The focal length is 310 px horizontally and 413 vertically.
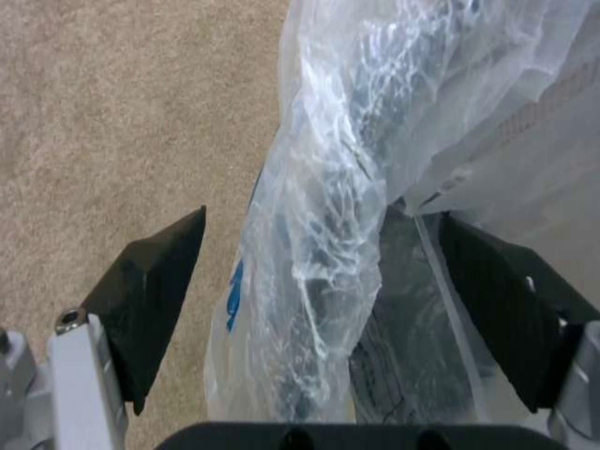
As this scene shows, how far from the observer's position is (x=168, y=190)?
337mm

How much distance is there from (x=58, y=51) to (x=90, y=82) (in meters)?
0.045

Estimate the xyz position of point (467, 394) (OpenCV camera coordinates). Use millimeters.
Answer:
(174, 128, 306)

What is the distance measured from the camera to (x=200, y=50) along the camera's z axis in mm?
346

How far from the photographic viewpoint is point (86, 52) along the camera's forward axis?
343 mm

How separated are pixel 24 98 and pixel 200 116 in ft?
0.648

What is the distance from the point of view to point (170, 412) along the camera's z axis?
32.0 centimetres

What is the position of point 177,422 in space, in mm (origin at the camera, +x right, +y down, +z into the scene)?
(-126, 154, 318)

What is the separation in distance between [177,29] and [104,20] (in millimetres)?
84

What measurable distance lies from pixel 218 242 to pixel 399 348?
8.25 inches

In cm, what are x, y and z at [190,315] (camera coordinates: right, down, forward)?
(-11.3, 7.0, 32.1)

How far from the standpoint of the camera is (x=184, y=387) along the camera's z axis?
1.042ft

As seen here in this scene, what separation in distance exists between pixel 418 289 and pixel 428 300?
1.3 cm

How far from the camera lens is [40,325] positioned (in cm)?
32.7

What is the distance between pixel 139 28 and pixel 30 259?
22.7 centimetres

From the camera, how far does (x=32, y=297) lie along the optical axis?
328 mm

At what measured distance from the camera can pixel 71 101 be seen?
0.339 metres

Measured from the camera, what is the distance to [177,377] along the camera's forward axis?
1.043 ft
